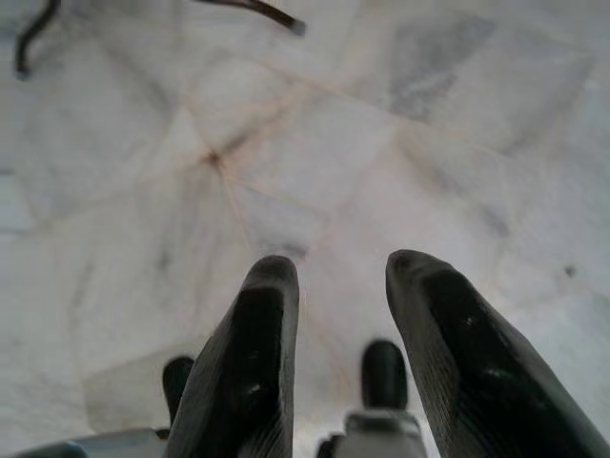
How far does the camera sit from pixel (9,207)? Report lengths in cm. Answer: Roughly 83.0 centimetres.
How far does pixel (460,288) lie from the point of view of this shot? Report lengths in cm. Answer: Roughly 7.2 centimetres.
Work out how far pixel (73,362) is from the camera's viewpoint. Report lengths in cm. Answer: Roughly 71.3 centimetres.
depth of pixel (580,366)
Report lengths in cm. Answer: Roughly 60.1 centimetres.
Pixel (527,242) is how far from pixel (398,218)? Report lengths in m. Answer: Roughly 0.213 metres.
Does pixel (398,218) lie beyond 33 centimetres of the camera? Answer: Yes.
